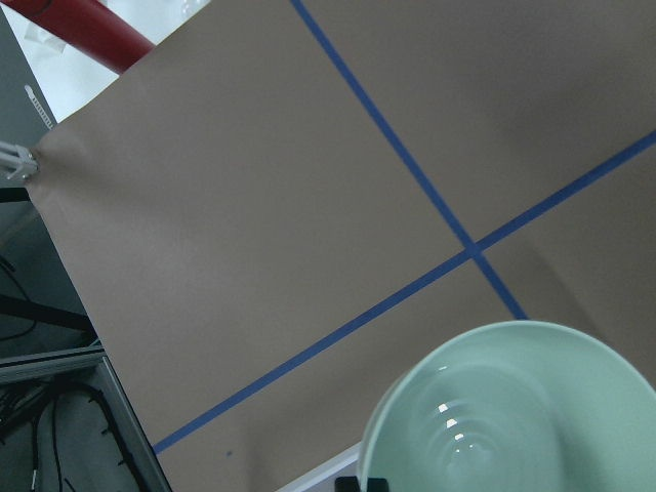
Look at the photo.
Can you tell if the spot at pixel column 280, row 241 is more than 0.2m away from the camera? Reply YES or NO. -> YES
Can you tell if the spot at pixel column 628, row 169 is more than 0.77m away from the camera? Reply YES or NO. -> NO
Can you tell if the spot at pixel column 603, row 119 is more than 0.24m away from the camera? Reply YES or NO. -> YES
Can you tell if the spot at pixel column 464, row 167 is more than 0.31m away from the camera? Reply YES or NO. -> YES
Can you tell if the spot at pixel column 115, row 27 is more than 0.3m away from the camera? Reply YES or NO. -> YES
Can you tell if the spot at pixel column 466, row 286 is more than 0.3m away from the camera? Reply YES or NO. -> YES
